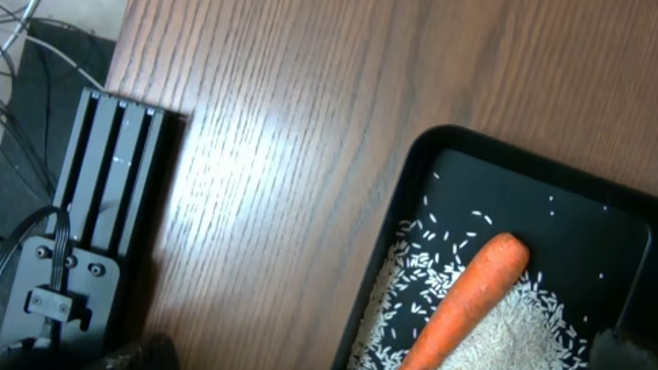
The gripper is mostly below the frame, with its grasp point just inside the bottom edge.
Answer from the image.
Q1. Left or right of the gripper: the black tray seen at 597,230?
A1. right

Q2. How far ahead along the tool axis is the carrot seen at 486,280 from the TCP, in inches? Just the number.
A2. 6.1

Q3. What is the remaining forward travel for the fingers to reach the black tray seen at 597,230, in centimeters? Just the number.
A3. 18.8

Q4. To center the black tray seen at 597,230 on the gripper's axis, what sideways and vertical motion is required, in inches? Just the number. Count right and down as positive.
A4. 5.7, 3.1

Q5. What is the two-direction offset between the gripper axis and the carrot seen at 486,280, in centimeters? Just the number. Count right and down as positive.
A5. 6.4, 9.6

